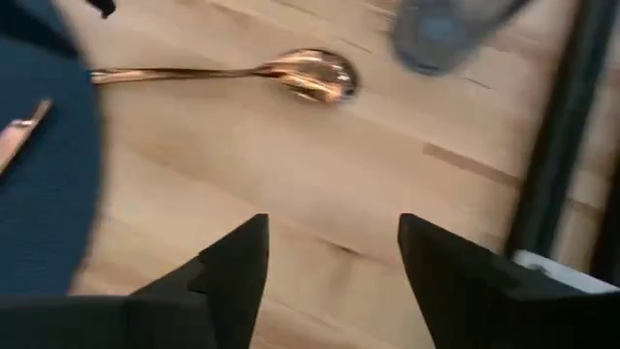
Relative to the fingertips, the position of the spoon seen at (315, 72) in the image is higher.
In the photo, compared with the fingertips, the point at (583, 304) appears lower.
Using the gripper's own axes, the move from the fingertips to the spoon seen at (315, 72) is 0.5 centimeters to the left, 4.5 centimeters up and 15.0 centimeters forward.
